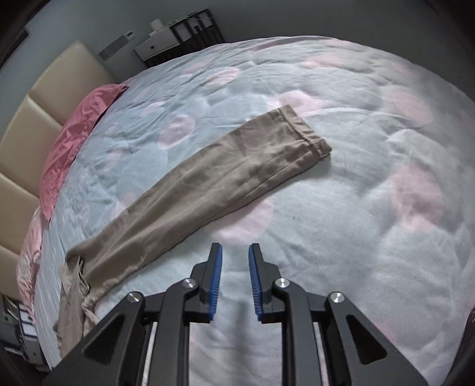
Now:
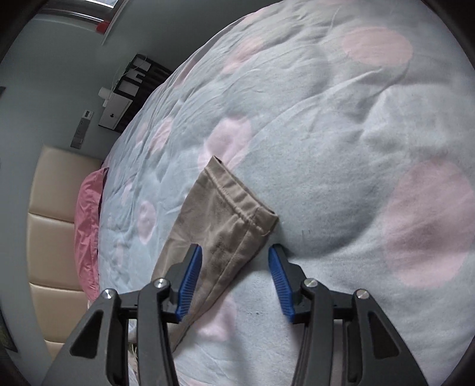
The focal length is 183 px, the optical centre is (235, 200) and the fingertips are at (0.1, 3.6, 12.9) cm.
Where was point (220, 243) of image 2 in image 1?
[282, 152]
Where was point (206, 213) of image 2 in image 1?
[268, 135]
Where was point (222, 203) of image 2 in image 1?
[289, 131]
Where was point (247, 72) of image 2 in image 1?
[326, 74]
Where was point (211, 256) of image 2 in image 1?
[271, 158]
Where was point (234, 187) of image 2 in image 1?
[302, 126]
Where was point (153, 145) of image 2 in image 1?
[212, 79]
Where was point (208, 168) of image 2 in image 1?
[282, 109]
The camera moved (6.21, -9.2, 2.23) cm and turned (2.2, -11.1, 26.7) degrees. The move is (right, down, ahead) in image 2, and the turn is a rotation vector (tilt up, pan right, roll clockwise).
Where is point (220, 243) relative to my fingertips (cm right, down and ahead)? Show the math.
Same point in image 1: (282, 152)
Lens distortion: small
Without the rotation = (282, 152) rotated by (-2.2, 11.1, -26.7) degrees = (293, 132)
Parallax in y = 132 - 243 = -111 px
Pixels from centre = 132 - 200 = -68 px
Depth = (focal length · move down - pixels from centre · move ahead) / parallax = (183 · (-9.2) - (-68) · 2.23) / (-111) = (-1683.6 - (-151.64)) / (-111) = -1531.96 / (-111) = 13.8 cm
Right of the camera ≈ -1.2 cm
Down from the camera ≈ 3.4 cm
From the fingertips = (right, down, depth) - fingertips = (-1.2, 3.4, 13.8) - (0.1, 3.6, 12.9) = (-1.3, -0.2, 0.9) cm
If I closed now, would that point be between the fingertips? maybe
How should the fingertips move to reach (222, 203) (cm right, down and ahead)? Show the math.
Same point in image 1: (289, 131)
Lens distortion: too large to triangulate
Depth ≈ 13.9 cm
Right of the camera = (x - centre x) · depth / focal length = (222 - 235) · 13.9 / 183 = -1.0 cm
Down from the camera = (y - centre y) · depth / focal length = (203 - 200) · 13.9 / 183 = 0.2 cm
From the fingertips = (right, down, depth) - fingertips = (-1.0, 0.2, 13.9) - (0.1, 3.6, 12.9) = (-1.1, -3.4, 1.0) cm
If I closed now, would that point be between the fingertips? no
